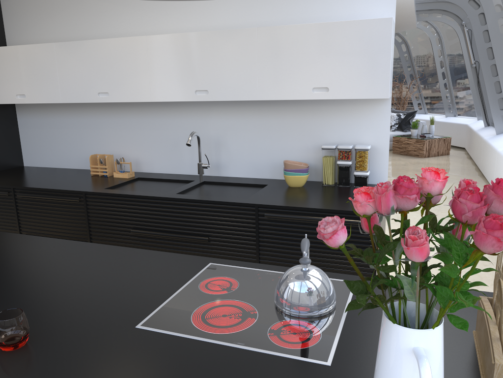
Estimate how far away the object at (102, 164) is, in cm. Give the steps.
Endpoints: (102, 157), (102, 175)
Physical size ≈ 15.8 cm
Apparent size = 175 − 157 = 18 px
Focal length ≈ 440 px
Depth = focal length × physical size ÷ apparent size = 440 × 15.8 ÷ 18 = 386.2 cm
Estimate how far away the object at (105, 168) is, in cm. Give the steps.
Endpoints: (105, 156), (105, 176)
Physical size ≈ 18.0 cm
Apparent size = 176 − 156 = 20 px
Depth = focal length × physical size ÷ apparent size = 440 × 18.0 ÷ 20 = 396.0 cm
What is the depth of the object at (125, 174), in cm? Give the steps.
Endpoints: (113, 173), (134, 173)
Physical size ≈ 19.2 cm
Apparent size = 134 − 113 = 21 px
Depth = focal length × physical size ÷ apparent size = 440 × 19.2 ÷ 21 = 402.3 cm
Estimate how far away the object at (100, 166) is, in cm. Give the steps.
Endpoints: (89, 165), (114, 165)
Physical size ≈ 22.7 cm
Apparent size = 114 − 89 = 25 px
Depth = focal length × physical size ÷ apparent size = 440 × 22.7 ÷ 25 = 399.5 cm
